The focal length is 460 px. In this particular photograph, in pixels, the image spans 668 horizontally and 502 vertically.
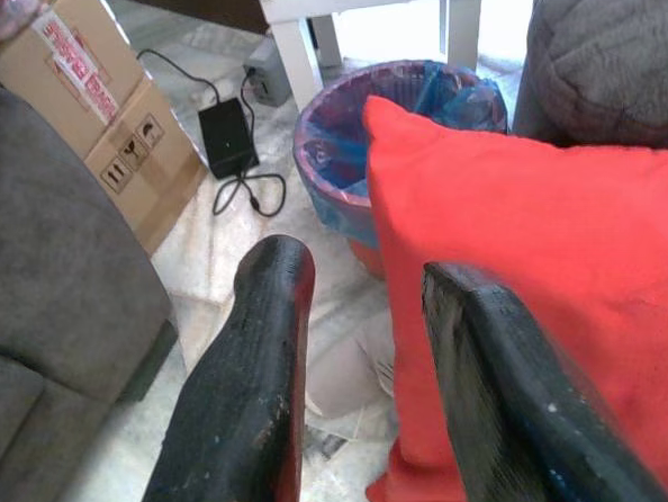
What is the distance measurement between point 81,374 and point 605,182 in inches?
23.82

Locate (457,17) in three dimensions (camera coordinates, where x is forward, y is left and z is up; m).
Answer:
(0.669, -0.181, 0.343)

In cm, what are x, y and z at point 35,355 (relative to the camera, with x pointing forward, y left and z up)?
(51.2, 33.4, -11.6)

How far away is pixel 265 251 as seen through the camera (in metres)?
0.093

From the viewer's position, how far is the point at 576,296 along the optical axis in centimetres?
19.8

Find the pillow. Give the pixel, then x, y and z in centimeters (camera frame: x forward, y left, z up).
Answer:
(522,269), at (20.8, -8.5, -0.8)

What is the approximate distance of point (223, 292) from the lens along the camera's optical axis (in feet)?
2.644

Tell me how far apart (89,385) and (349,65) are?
840 mm

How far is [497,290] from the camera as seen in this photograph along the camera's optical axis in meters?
0.079

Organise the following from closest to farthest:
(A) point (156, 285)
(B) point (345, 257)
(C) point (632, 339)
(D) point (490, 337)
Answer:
(D) point (490, 337) → (C) point (632, 339) → (A) point (156, 285) → (B) point (345, 257)

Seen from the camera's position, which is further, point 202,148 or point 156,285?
point 202,148

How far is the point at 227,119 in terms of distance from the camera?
996mm

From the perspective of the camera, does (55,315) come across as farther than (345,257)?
No

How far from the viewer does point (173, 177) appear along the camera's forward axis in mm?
884

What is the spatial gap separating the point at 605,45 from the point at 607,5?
0.79 inches

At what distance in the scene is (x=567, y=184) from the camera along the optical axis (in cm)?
20.6

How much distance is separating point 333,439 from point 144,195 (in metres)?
0.529

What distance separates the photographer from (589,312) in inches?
7.77
